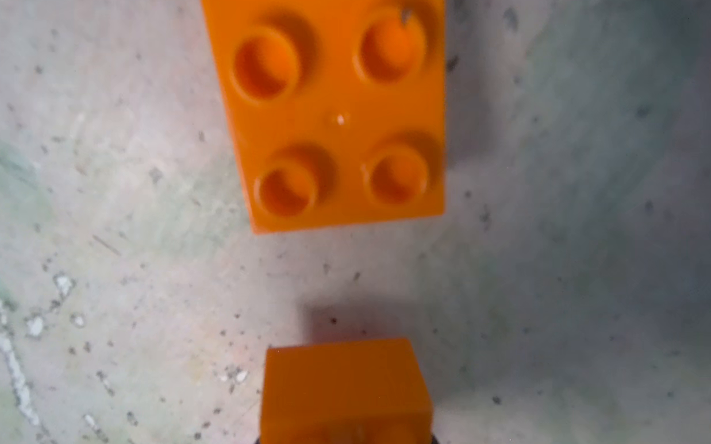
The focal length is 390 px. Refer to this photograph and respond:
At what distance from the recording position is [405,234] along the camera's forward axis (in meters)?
0.085

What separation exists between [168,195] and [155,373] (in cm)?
4.9

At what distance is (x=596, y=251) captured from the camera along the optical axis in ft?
0.285

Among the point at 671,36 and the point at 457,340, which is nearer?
the point at 671,36

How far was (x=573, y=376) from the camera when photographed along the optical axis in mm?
101

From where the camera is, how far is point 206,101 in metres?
0.074

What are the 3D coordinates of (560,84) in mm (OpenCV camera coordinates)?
(37, -23, 73)

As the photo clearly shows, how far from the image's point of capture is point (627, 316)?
0.094m

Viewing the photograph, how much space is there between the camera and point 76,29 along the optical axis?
0.069 metres

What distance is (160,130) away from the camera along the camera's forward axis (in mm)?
76

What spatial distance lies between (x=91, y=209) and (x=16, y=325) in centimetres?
4.1

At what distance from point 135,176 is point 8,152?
2.6 centimetres

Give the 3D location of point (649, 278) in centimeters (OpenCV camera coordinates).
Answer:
(6.5, 1.2, 9.0)

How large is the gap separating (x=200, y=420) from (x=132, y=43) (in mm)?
91

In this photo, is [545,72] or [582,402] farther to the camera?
[582,402]

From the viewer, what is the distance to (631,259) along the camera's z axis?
3.46 inches
